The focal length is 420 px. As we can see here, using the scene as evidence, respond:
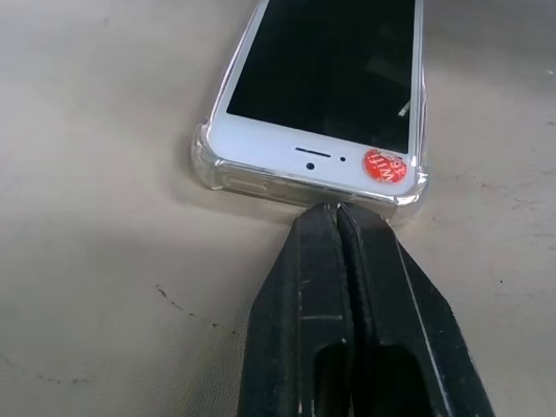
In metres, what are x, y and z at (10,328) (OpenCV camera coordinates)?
(-0.054, 0.024, 0.086)

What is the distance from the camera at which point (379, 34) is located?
13.4cm

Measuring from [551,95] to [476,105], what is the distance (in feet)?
0.107

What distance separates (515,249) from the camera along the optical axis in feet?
0.337

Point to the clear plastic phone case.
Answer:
[218,170]

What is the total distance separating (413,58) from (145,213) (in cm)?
9.5

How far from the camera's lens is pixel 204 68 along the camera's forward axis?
13.1 centimetres

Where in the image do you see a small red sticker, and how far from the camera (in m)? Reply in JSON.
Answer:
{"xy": [385, 167], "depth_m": 0.106}

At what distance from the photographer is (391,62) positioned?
0.128 metres

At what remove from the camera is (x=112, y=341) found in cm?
8.5

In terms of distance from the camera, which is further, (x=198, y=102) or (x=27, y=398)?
(x=198, y=102)

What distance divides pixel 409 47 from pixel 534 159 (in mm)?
53

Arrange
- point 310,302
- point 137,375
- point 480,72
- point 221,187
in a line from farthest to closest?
point 480,72, point 221,187, point 137,375, point 310,302

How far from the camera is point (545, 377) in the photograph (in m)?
0.087

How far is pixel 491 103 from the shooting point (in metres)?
0.132

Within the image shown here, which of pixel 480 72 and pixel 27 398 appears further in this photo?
pixel 480 72

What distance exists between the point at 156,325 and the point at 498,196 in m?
0.094

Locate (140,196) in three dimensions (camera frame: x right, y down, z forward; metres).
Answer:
(-0.034, -0.003, 0.103)

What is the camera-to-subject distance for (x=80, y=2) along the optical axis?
0.143 metres
